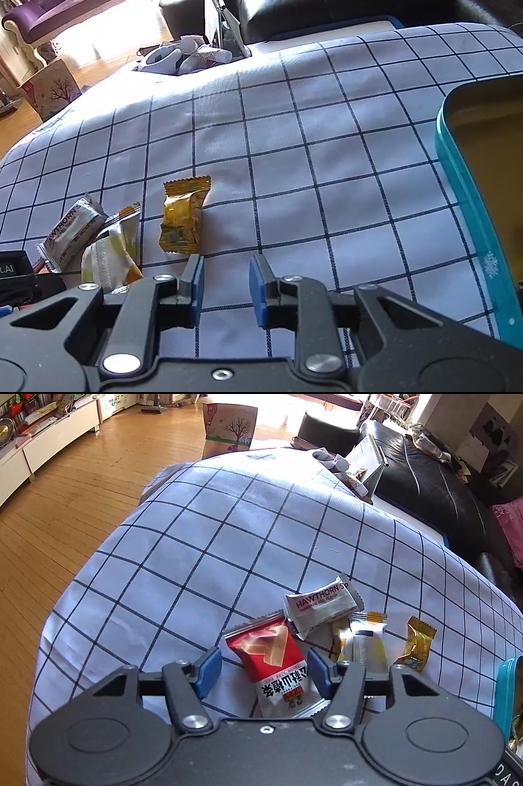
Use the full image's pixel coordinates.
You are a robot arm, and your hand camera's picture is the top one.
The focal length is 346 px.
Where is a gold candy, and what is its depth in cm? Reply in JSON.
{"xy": [182, 221], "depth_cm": 21.0}
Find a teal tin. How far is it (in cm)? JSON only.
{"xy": [465, 196], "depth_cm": 15.7}
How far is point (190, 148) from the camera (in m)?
0.263
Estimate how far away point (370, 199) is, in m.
0.199
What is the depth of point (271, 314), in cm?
9.0
